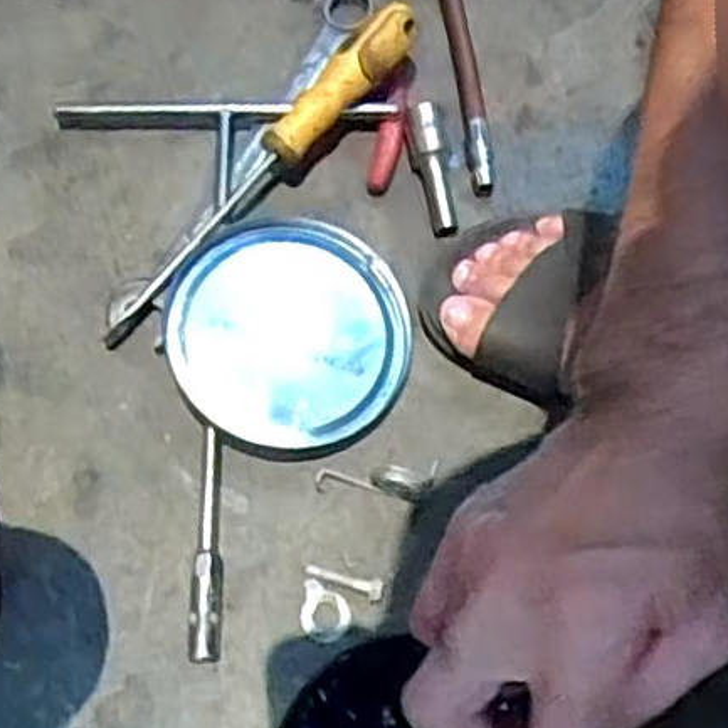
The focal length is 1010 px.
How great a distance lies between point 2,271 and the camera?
561mm

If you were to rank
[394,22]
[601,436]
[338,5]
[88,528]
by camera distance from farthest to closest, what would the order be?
[338,5]
[394,22]
[88,528]
[601,436]

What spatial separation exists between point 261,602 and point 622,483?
248 mm

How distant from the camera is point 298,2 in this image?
2.108 ft

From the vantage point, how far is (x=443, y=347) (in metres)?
0.547

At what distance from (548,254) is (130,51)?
0.286 meters

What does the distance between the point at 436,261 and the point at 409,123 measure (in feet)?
0.300

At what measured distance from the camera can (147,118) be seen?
0.593 meters

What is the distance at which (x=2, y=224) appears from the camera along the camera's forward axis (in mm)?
570

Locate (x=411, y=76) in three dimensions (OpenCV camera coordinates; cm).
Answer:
(2.8, -17.2, 60.6)

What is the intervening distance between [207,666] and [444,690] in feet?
0.705

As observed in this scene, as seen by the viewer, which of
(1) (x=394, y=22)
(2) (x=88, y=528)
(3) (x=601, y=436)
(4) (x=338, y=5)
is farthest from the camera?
(4) (x=338, y=5)

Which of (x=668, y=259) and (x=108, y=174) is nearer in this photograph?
(x=668, y=259)

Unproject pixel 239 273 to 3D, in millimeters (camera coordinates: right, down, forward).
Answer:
(-67, -49, 545)

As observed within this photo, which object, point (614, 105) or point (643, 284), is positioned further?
point (614, 105)

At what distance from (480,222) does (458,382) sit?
0.307 feet

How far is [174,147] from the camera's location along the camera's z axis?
0.600 meters

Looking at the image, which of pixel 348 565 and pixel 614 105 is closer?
pixel 348 565

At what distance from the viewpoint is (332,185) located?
0.588m

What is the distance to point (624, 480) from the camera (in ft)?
0.998

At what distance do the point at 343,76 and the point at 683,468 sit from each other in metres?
0.337

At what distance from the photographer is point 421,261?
0.555 meters

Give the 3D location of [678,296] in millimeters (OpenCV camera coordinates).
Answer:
(99, -21, 322)
